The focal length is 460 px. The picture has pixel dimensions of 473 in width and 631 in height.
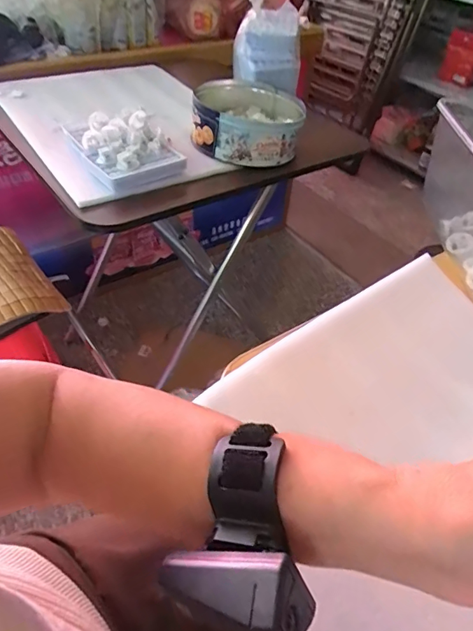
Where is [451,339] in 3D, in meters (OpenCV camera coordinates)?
(0.224, 0.025, 0.474)

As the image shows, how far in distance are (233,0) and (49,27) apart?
50.9 centimetres

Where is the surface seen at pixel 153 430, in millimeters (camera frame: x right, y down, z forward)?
(-45, 62, 246)

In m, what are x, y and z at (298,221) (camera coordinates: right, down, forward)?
(0.256, -0.385, 1.873)

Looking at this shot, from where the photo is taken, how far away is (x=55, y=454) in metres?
0.25

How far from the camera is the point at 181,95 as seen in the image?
3.879 ft

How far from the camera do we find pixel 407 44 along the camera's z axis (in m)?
1.97

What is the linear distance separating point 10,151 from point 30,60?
19.9cm

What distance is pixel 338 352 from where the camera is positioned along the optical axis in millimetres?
424

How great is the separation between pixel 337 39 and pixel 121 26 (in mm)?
1344

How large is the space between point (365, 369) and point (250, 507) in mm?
252

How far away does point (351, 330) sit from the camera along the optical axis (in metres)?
0.43

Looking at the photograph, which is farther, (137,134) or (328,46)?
(328,46)

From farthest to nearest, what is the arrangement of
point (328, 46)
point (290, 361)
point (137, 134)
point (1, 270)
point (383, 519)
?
point (328, 46) > point (1, 270) > point (137, 134) > point (290, 361) > point (383, 519)

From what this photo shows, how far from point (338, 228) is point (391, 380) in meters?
1.46

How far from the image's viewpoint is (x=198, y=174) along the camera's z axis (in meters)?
0.71

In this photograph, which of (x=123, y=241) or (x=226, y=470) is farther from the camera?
(x=123, y=241)

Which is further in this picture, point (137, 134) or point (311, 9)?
point (311, 9)

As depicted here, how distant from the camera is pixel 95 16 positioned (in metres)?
1.05

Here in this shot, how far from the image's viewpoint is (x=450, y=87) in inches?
79.21

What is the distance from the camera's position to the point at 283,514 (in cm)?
21.1

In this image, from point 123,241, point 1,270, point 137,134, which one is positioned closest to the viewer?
point 137,134

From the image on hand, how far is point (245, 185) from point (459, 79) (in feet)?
5.87
